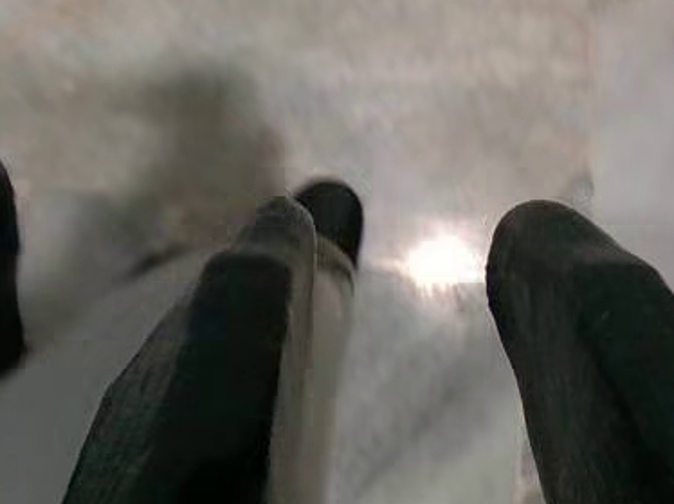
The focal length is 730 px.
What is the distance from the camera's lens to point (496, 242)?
0.10m

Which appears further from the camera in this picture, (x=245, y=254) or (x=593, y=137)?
(x=593, y=137)

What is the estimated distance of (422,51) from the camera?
0.62m

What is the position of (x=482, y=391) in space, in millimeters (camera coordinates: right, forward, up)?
(125, 641, -120)

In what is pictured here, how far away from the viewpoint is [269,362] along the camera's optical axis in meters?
0.06

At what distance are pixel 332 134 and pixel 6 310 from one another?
1.038 ft

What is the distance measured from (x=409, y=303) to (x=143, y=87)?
299mm

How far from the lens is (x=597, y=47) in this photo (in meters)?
0.62

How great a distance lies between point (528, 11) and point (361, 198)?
220 millimetres

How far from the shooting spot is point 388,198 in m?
0.63

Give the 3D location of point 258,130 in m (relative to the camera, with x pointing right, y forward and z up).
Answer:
(-0.069, 0.630, 0.106)

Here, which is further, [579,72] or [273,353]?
[579,72]

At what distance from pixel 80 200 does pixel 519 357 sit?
59.8 centimetres

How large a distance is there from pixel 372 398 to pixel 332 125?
0.786ft

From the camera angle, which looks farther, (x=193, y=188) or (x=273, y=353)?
(x=193, y=188)

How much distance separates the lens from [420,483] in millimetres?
646

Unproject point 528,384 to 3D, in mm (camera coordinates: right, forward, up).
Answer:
(23, 90, -16)

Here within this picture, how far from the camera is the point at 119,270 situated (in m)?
0.64

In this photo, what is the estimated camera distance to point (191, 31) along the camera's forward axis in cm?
62.2

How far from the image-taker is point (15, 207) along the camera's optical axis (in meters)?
0.64

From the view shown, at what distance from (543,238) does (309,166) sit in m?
0.55
